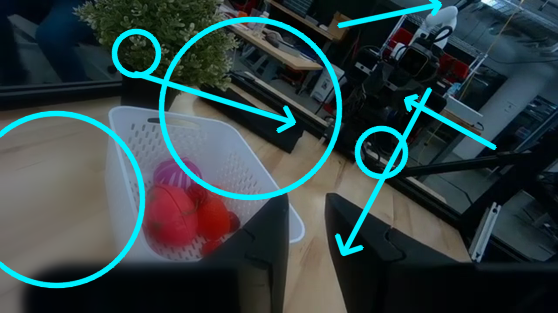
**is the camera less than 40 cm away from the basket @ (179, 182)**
Yes

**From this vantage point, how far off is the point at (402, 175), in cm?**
Approx. 71.9 cm

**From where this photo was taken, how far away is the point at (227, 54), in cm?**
Approx. 40.0 cm

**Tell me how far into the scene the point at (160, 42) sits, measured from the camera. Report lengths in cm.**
Approx. 32.2 cm

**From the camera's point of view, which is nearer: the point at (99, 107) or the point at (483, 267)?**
The point at (483, 267)

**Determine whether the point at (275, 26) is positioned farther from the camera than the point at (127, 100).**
Yes

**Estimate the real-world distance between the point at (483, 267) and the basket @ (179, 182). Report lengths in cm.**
Approx. 30.1 cm

